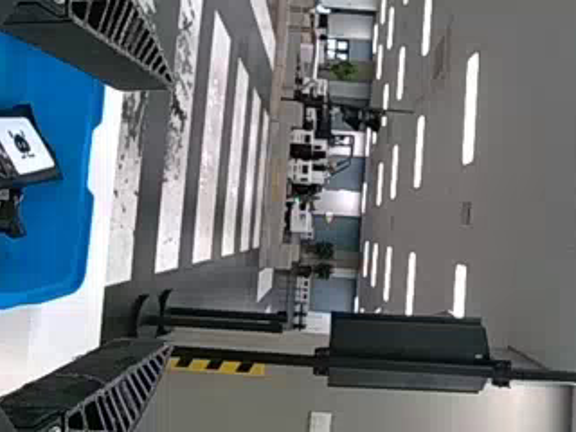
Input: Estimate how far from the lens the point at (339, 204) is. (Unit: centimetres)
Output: 1200.8
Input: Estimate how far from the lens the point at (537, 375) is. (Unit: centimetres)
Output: 151.6
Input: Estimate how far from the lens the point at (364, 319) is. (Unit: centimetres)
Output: 173.8
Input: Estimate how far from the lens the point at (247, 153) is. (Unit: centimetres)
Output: 508.8
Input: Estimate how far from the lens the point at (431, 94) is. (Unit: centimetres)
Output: 582.0
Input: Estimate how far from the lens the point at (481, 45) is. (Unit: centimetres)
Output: 392.3
